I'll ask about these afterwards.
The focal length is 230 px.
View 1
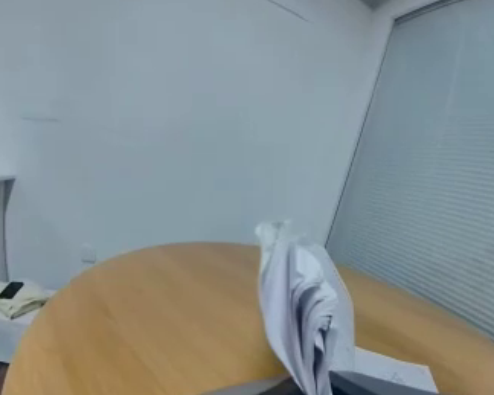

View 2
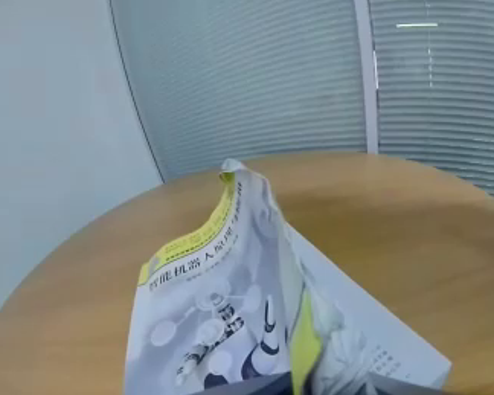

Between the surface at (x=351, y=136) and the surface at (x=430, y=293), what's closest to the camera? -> The surface at (x=430, y=293).
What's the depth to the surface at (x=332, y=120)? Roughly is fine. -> About 2 feet.
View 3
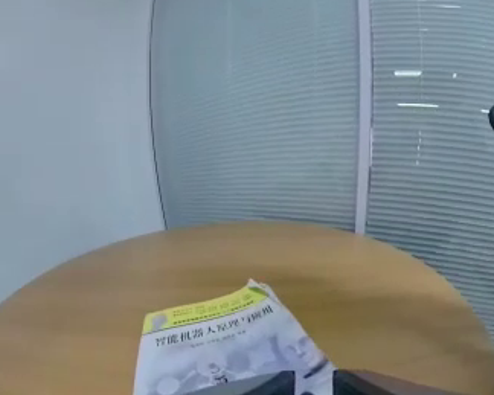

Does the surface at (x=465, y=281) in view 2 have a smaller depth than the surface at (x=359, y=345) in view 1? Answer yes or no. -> Yes.
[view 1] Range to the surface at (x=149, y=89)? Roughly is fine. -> About 4 feet.
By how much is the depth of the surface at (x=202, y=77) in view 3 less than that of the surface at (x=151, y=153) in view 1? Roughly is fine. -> 1 foot.
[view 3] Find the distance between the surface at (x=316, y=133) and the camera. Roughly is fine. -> About 3 feet.
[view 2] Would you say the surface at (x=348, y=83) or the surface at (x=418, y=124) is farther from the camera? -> The surface at (x=348, y=83).
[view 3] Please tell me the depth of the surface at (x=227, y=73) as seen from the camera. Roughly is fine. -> About 3 feet.
